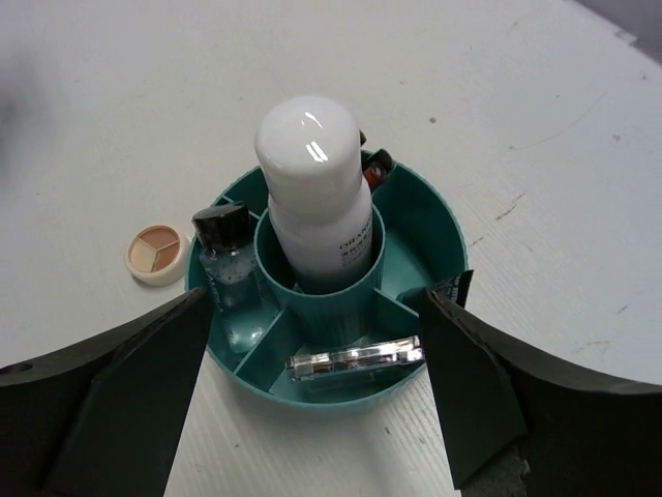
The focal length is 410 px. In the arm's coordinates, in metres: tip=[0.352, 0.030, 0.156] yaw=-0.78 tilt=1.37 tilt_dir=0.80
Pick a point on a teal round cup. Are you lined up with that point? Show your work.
Teal round cup: pixel (334, 320)
Going straight down, the gripper lands at: (332, 376)
Error right in the picture ≈ 0.004 m
Error up in the picture ≈ 0.011 m
Picture right, in the arm's axes = (cos(yaw), sin(yaw)) = (cos(-0.78), sin(-0.78)) = (0.711, -0.703)
Picture up, in the arm's axes = (-sin(yaw), cos(yaw)) = (0.703, 0.711)
Move = error right × picture right + error up × picture up = 0.004 × (0.711, -0.703) + 0.011 × (0.703, 0.711) = (0.011, 0.005) m
New position = tip + move = (0.352, 0.030) + (0.011, 0.005) = (0.363, 0.035) m
Length of the move = √(0.011² + 0.005²) = 0.012 m
Lined up (within 0.02 m)? 0.012 < 0.02, so yes
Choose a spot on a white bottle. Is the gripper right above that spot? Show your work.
White bottle: pixel (306, 140)
Going straight down, the gripper lands at: (332, 376)
Error right in the picture ≈ -0.001 m
Error up in the picture ≈ 0.037 m
Picture right, in the arm's axes = (cos(yaw), sin(yaw)) = (cos(-0.78), sin(-0.78)) = (0.711, -0.703)
Picture up, in the arm's axes = (-sin(yaw), cos(yaw)) = (0.703, 0.711)
Move = error right × picture right + error up × picture up = -0.001 × (0.711, -0.703) + 0.037 × (0.703, 0.711) = (0.025, 0.027) m
New position = tip + move = (0.352, 0.030) + (0.025, 0.027) = (0.377, 0.057) m
Length of the move = √(0.025² + 0.027²) = 0.037 m
Lined up (within 0.02 m)? 0.037 ≥ 0.02, so no
